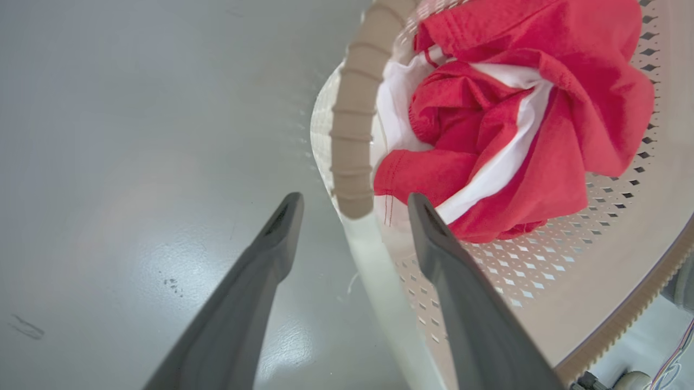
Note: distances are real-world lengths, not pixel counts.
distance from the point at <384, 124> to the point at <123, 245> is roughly 0.21 meters
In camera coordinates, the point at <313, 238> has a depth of 0.24 meters.
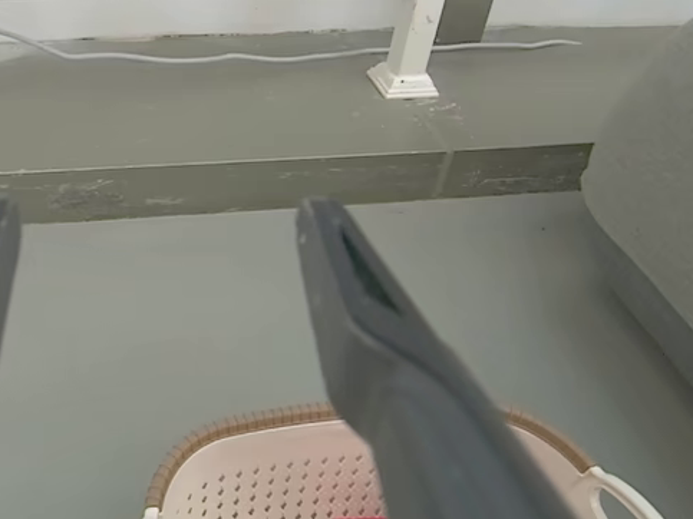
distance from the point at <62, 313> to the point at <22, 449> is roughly 0.15 meters
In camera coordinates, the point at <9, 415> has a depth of 0.58 meters.
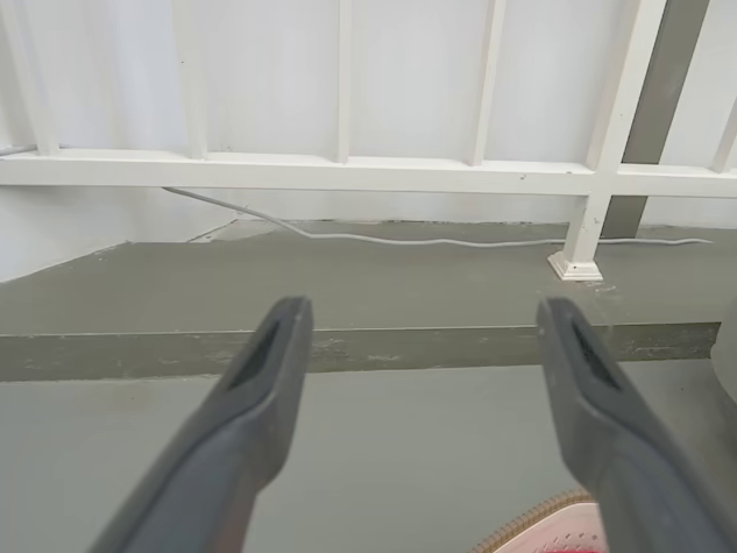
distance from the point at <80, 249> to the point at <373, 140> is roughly 0.51 meters
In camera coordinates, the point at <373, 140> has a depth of 1.03 meters.
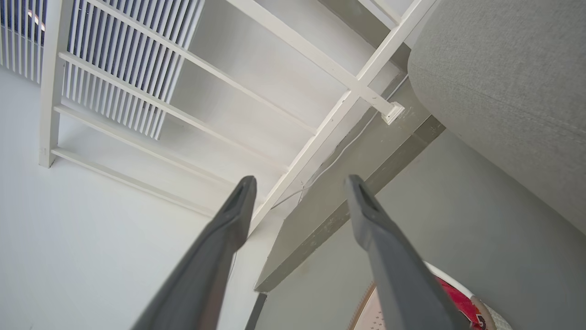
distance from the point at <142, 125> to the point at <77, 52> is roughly 0.30 meters
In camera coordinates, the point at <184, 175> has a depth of 1.02 meters.
